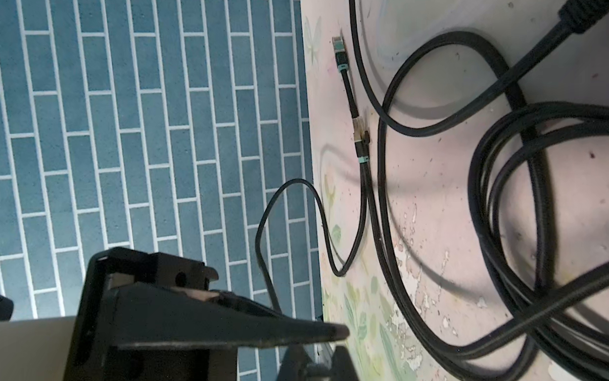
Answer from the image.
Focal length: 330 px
[INFO] viewer distance to the surface at x=606, y=32: 0.117 meters
[INFO] viewer distance to the surface at x=193, y=73: 0.602 meters
[INFO] viewer distance to the surface at x=538, y=216: 0.148 meters
